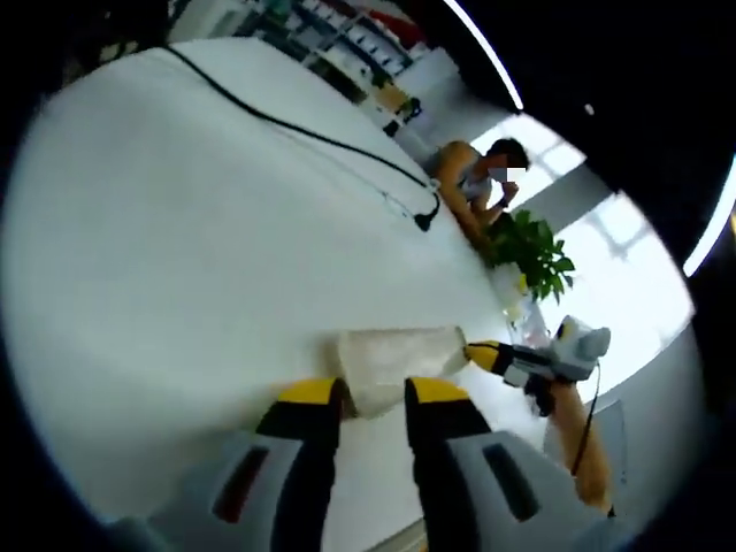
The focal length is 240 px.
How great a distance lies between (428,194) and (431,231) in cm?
29.5

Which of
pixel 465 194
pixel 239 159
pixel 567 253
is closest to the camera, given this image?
pixel 239 159

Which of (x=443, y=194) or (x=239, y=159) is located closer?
(x=239, y=159)

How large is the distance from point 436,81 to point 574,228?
3763 mm

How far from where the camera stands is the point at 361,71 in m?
1.936

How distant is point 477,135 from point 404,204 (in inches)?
165.04

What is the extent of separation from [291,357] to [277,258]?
6.1 cm

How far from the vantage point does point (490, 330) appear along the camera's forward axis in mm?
485

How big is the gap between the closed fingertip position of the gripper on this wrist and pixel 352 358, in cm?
1.6

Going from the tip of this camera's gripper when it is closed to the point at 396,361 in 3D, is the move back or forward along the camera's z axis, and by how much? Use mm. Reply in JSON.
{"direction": "forward", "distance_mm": 39}

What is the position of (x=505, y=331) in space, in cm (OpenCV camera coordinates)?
(40.4, 18.3, 64.8)

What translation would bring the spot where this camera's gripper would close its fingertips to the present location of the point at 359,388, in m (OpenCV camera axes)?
(-0.006, 0.016, 0.002)

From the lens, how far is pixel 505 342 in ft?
1.884

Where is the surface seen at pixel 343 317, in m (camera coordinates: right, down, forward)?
(-0.021, 0.030, 0.158)

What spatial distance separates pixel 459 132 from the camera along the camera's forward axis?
12.332 feet

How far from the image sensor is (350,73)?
192.9 centimetres

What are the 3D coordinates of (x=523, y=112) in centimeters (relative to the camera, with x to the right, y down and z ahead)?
(255.0, -273.4, 282.7)

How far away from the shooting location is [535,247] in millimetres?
772

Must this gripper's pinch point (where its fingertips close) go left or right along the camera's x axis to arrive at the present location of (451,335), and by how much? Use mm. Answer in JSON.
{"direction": "right", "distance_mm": 92}

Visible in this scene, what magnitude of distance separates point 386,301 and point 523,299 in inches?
32.43

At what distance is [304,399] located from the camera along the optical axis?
0.087 meters

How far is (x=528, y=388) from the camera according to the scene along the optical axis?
0.218m

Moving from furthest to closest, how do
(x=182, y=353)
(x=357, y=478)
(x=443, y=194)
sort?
(x=443, y=194) → (x=357, y=478) → (x=182, y=353)

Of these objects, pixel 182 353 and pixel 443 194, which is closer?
pixel 182 353

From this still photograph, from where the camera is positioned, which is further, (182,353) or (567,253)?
(567,253)

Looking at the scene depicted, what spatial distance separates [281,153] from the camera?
7.83 inches

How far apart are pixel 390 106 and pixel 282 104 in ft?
8.319
